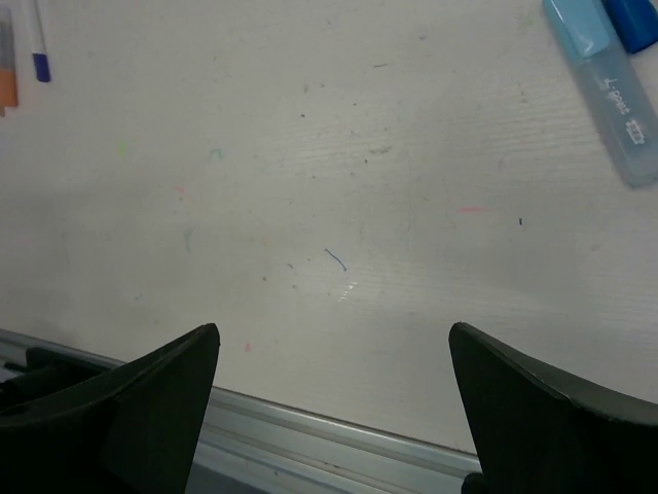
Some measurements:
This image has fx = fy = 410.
Which is nearer to the camera, would you say: point column 203, row 185 or the light blue cap seen at column 578, row 23?
=> The closer one is the light blue cap seen at column 578, row 23.
Depth estimate for point column 346, row 183, please. (in centimeters)
=> 30.5 cm or so.
how far away is point column 149, row 304 from the camera in this shot
(in centimeters)
=> That's 44.1 cm.
How far from the camera would you say point column 359, row 94 is, in centimeters?
=> Somewhere near 29.0 cm.
